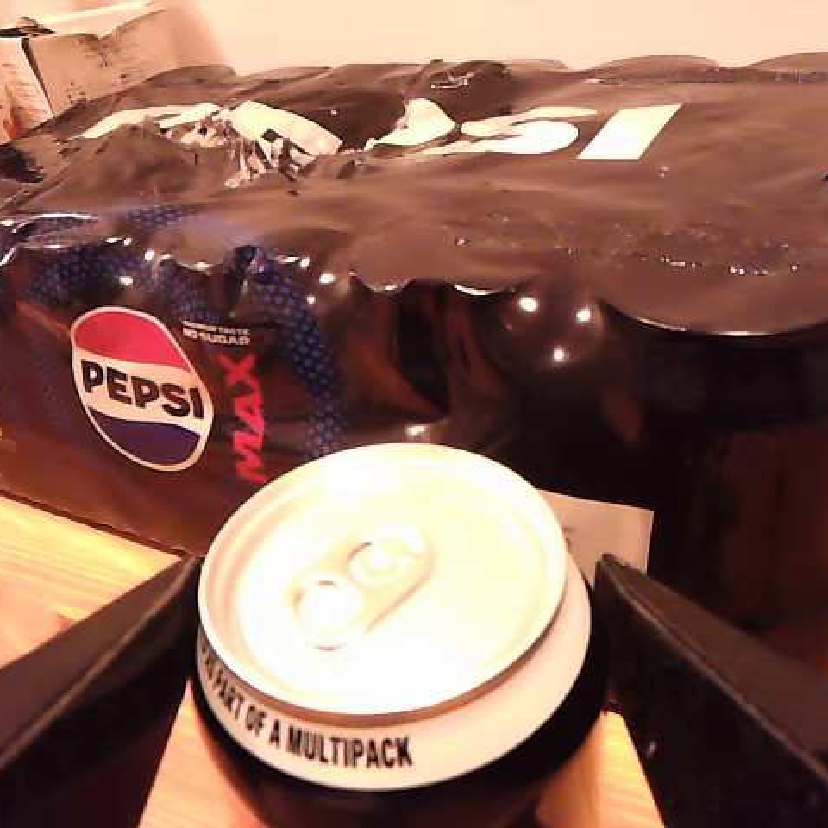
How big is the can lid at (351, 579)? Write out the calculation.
Real size ≈ 5.3 cm
Endpoints: (203, 577), (565, 584)
Apparent size = √((565 − 203)² + (584 − 577)²) = 362 px
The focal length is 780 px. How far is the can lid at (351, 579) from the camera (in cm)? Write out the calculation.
Distance = focal length × real size ÷ apparent size = 780 × 5.3 ÷ 362 = 11.4 cm
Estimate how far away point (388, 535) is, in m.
0.118
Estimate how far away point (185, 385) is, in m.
0.237
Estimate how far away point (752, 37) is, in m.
0.365
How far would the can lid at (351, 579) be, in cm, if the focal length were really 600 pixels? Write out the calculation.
Distance = focal length × real size ÷ apparent size = 600 × 5.3 ÷ 362 = 8.8 cm
